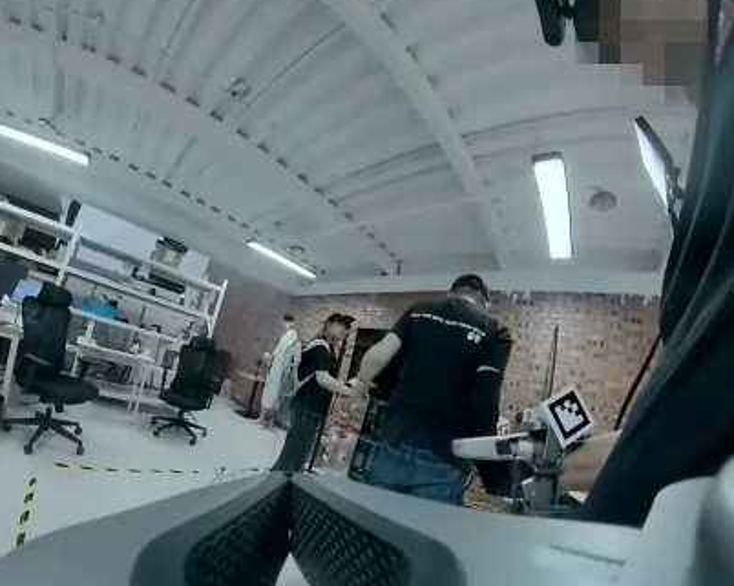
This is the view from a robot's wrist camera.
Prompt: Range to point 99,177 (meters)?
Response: 2.302 m

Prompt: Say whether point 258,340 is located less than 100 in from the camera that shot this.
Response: no

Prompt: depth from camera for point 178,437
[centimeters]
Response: 206.9 cm

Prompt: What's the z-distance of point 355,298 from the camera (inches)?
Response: 168.4 in

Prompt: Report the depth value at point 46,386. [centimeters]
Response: 88.1 cm

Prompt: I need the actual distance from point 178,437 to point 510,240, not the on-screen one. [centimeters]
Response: 405.4 cm

